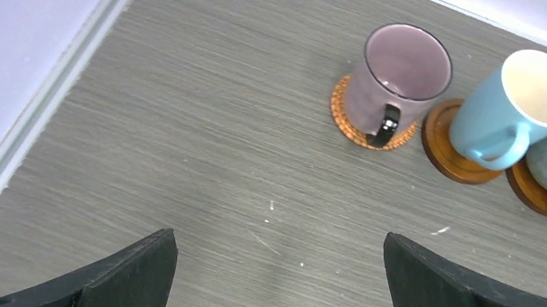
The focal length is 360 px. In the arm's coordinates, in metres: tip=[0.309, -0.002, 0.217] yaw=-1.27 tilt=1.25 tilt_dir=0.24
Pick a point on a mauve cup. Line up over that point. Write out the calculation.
Mauve cup: pixel (403, 72)
Where the gripper would land: (245, 291)
Offset right in the image ~ 0.163 m
Offset up in the image ~ 0.236 m
Image right, in the arm's axes = (cos(yaw), sin(yaw)) = (cos(-1.27), sin(-1.27)) = (0.296, -0.955)
Image up, in the arm's axes = (-sin(yaw), cos(yaw)) = (0.955, 0.296)
Move = offset right * image right + offset up * image up = 0.163 * (0.296, -0.955) + 0.236 * (0.955, 0.296) = (0.274, -0.086) m
Goal = tip + move = (0.309, -0.002) + (0.274, -0.086) = (0.583, -0.088) m
Length of the move = sqrt(0.274**2 + (-0.086)**2) = 0.287 m
Already lined up (within 0.02 m)? 0.287 >= 0.02, so no
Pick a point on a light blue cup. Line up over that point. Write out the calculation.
Light blue cup: pixel (507, 111)
Where the gripper would land: (245, 291)
Offset right in the image ~ 0.223 m
Offset up in the image ~ 0.151 m
Image right, in the arm's axes = (cos(yaw), sin(yaw)) = (cos(-1.27), sin(-1.27)) = (0.296, -0.955)
Image up, in the arm's axes = (-sin(yaw), cos(yaw)) = (0.955, 0.296)
Move = offset right * image right + offset up * image up = 0.223 * (0.296, -0.955) + 0.151 * (0.955, 0.296) = (0.210, -0.168) m
Goal = tip + move = (0.309, -0.002) + (0.210, -0.168) = (0.519, -0.170) m
Length of the move = sqrt(0.210**2 + (-0.168)**2) = 0.269 m
Already lined up (within 0.02 m)? 0.269 >= 0.02, so no
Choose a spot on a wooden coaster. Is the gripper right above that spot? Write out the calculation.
Wooden coaster: pixel (351, 133)
Where the gripper would land: (245, 291)
Offset right in the image ~ 0.111 m
Offset up in the image ~ 0.175 m
Image right, in the arm's axes = (cos(yaw), sin(yaw)) = (cos(-1.27), sin(-1.27)) = (0.296, -0.955)
Image up, in the arm's axes = (-sin(yaw), cos(yaw)) = (0.955, 0.296)
Move = offset right * image right + offset up * image up = 0.111 * (0.296, -0.955) + 0.175 * (0.955, 0.296) = (0.200, -0.054) m
Goal = tip + move = (0.309, -0.002) + (0.200, -0.054) = (0.509, -0.056) m
Length of the move = sqrt(0.200**2 + (-0.054)**2) = 0.207 m
Lined up (within 0.02 m)? 0.207 >= 0.02, so no
